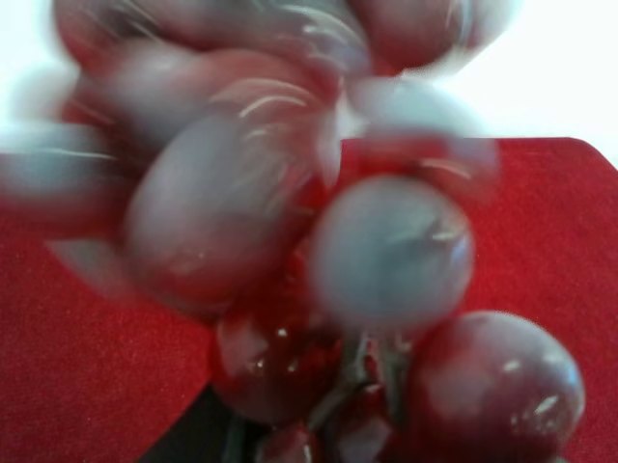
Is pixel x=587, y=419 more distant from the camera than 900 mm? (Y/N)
N.

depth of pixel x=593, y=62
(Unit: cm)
Looks like 74.8 cm.

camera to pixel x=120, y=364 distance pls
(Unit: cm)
33.6 cm.

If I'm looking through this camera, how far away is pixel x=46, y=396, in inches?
Roughly 12.2 in.

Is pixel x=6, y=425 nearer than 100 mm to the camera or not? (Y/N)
N.

